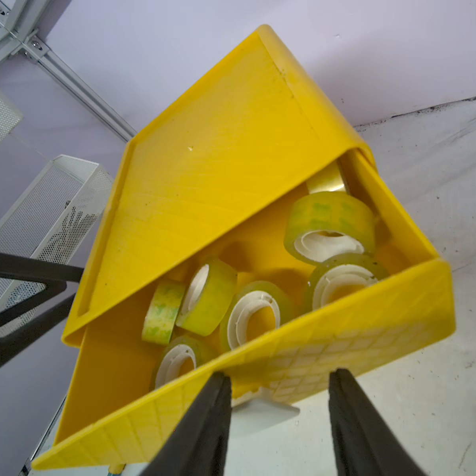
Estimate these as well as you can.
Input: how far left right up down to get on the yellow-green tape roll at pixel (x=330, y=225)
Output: Right by 0.023 metres and up by 0.037 metres
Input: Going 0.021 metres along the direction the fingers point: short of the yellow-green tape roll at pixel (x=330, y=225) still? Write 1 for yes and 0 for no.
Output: 1
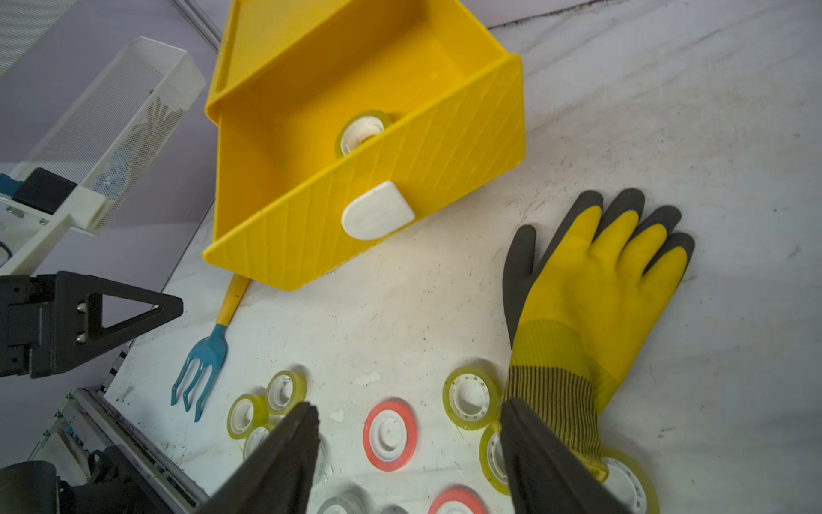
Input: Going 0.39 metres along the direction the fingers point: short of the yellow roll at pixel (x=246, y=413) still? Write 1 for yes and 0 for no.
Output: 0
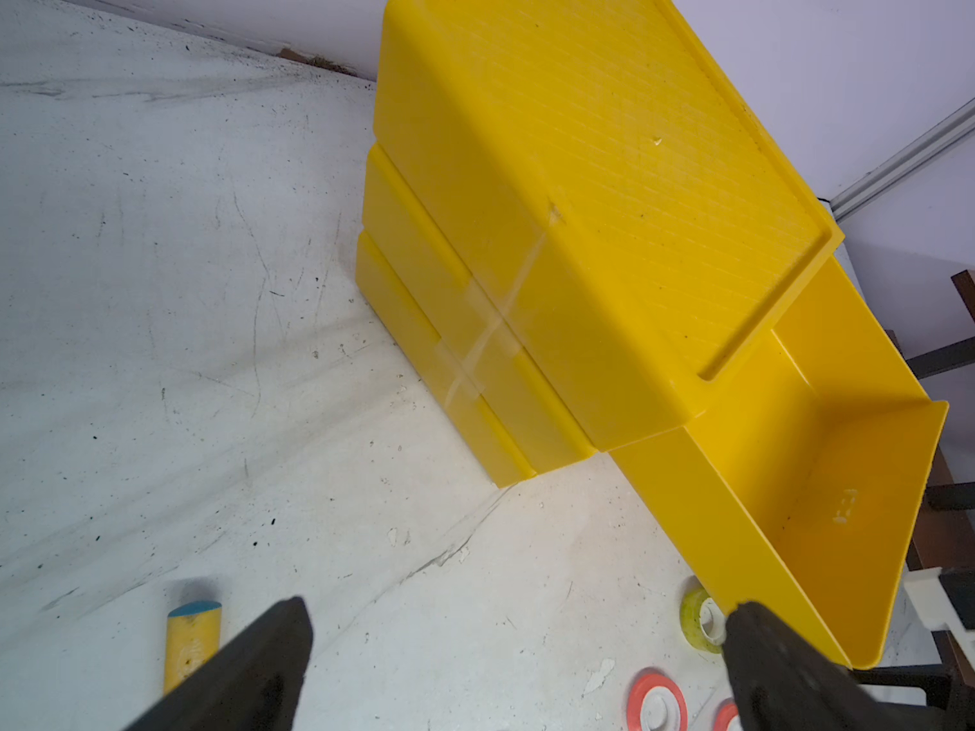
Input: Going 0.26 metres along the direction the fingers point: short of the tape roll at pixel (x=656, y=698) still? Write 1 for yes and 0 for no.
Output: 0
